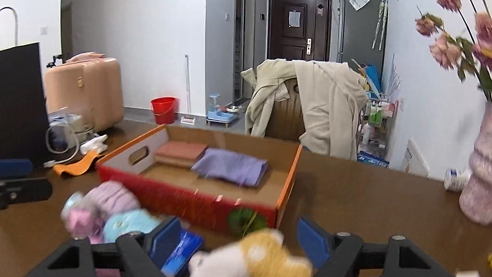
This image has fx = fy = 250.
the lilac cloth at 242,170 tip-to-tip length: 0.13 meters
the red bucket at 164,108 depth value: 2.98 meters
